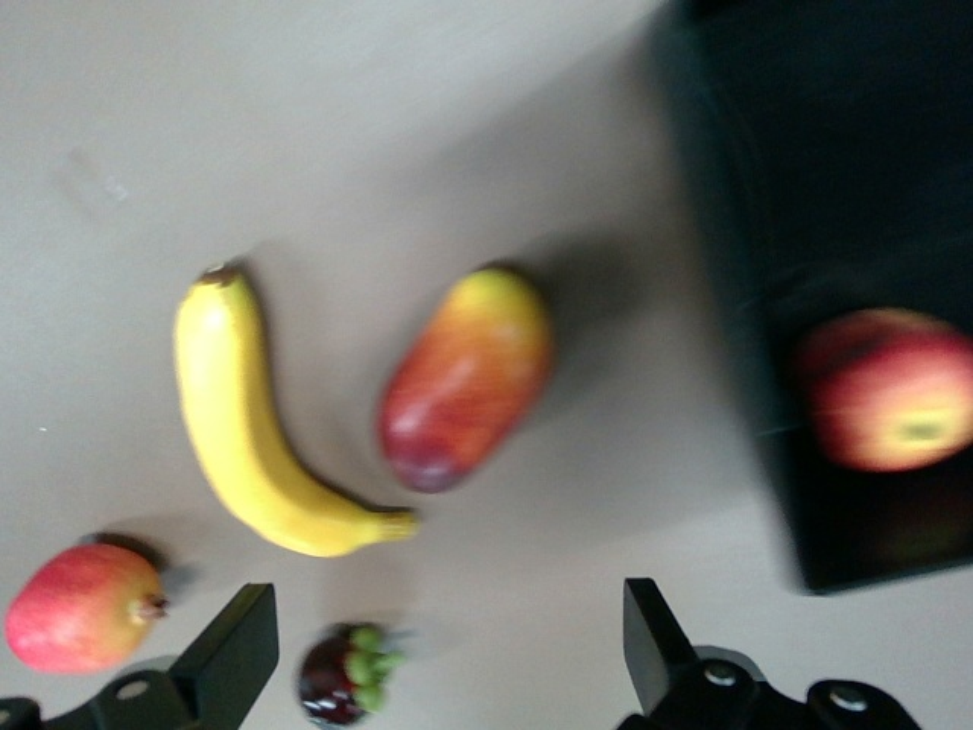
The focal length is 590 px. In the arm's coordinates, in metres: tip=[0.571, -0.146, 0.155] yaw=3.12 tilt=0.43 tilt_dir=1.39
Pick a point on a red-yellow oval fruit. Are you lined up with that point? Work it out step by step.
Red-yellow oval fruit: at (464, 382)
Going straight down, the gripper lands at: (484, 391)
Offset right in the picture ≈ -0.009 m
Offset up in the picture ≈ 0.004 m
Picture right, in the arm's axes = (cos(yaw), sin(yaw)) = (cos(3.12), sin(3.12)) = (-1.000, 0.022)
Picture up, in the arm's axes = (-sin(yaw), cos(yaw)) = (-0.022, -1.000)
Move = offset right × picture right + offset up × picture up = -0.009 × (-1.000, 0.022) + 0.004 × (-0.022, -1.000) = (0.009, -0.004) m
Goal = tip + move = (0.571, -0.146) + (0.009, -0.004) = (0.580, -0.150) m
Distance to move = √(0.009² + (-0.004)²) = 0.010 m
Lined up (within 0.02 m)? 0.010 < 0.02, so yes
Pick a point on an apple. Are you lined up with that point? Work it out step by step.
Apple: at (891, 388)
Going straight down, the gripper lands at: (484, 391)
Offset right in the picture ≈ 0.168 m
Offset up in the picture ≈ 0.007 m
Picture right, in the arm's axes = (cos(yaw), sin(yaw)) = (cos(3.12), sin(3.12)) = (-1.000, 0.022)
Picture up, in the arm's axes = (-sin(yaw), cos(yaw)) = (-0.022, -1.000)
Move = offset right × picture right + offset up × picture up = 0.168 × (-1.000, 0.022) + 0.007 × (-0.022, -1.000) = (-0.168, -0.003) m
Goal = tip + move = (0.571, -0.146) + (-0.168, -0.003) = (0.403, -0.149) m
Distance to move = √((-0.168)² + (-0.003)²) = 0.168 m
Lined up (within 0.02 m)? 0.168 ≥ 0.02, so no
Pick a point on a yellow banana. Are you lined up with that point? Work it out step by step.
Yellow banana: at (251, 425)
Going straight down, the gripper lands at: (484, 391)
Offset right in the picture ≈ -0.127 m
Offset up in the picture ≈ -0.040 m
Picture right, in the arm's axes = (cos(yaw), sin(yaw)) = (cos(3.12), sin(3.12)) = (-1.000, 0.022)
Picture up, in the arm's axes = (-sin(yaw), cos(yaw)) = (-0.022, -1.000)
Move = offset right × picture right + offset up × picture up = -0.127 × (-1.000, 0.022) + (-0.040) × (-0.022, -1.000) = (0.128, 0.037) m
Goal = tip + move = (0.571, -0.146) + (0.128, 0.037) = (0.699, -0.109) m
Distance to move = √(0.128² + 0.037²) = 0.133 m
Lined up (within 0.02 m)? 0.133 ≥ 0.02, so no
